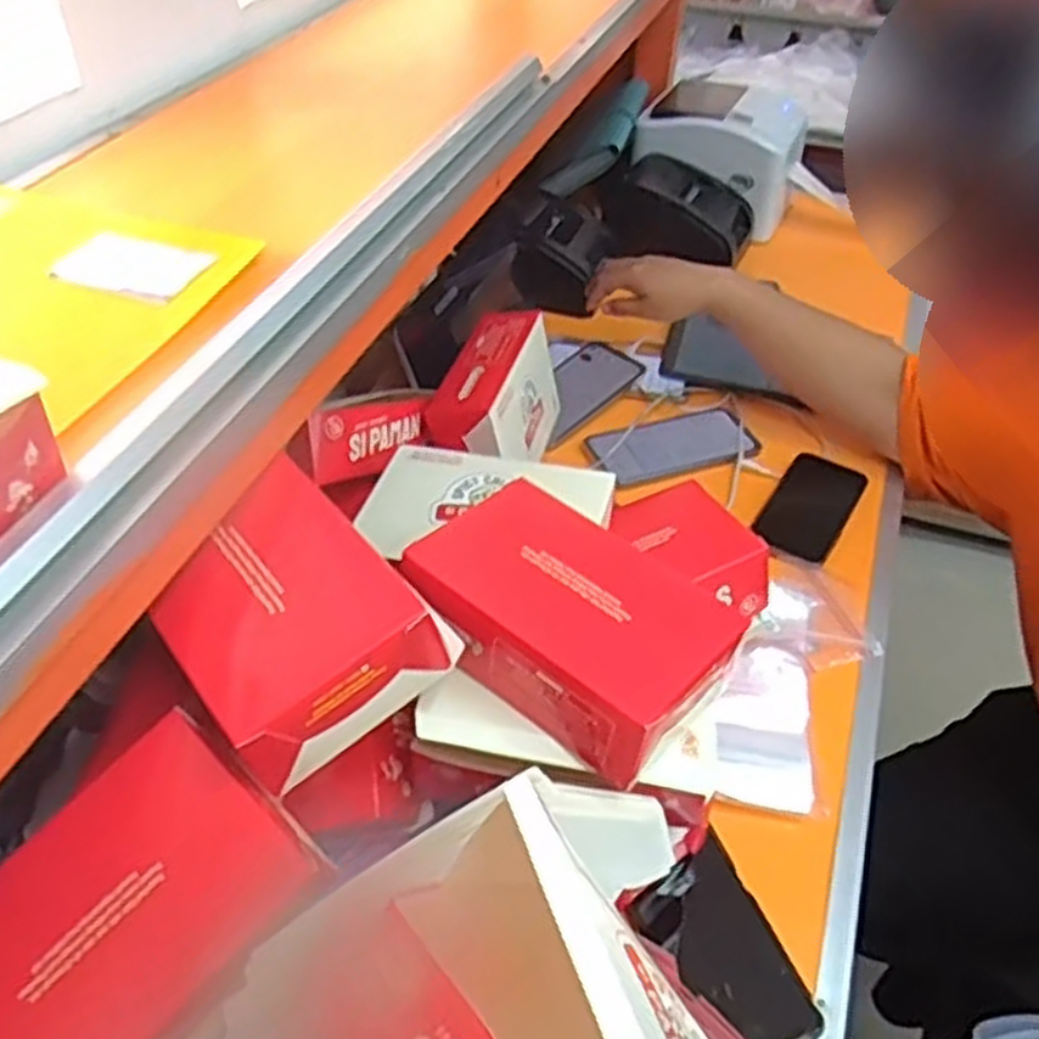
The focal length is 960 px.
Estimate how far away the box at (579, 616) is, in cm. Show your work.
Edges: (449, 520), (691, 707)
Actual size ≈ 18.3 cm
Size in pixels = √((691 - 449)² + (707 - 520)²) = 306 px
Depth = focal length · actual size / size in pixels = 960 · 18.3 / 306 = 57.4 cm
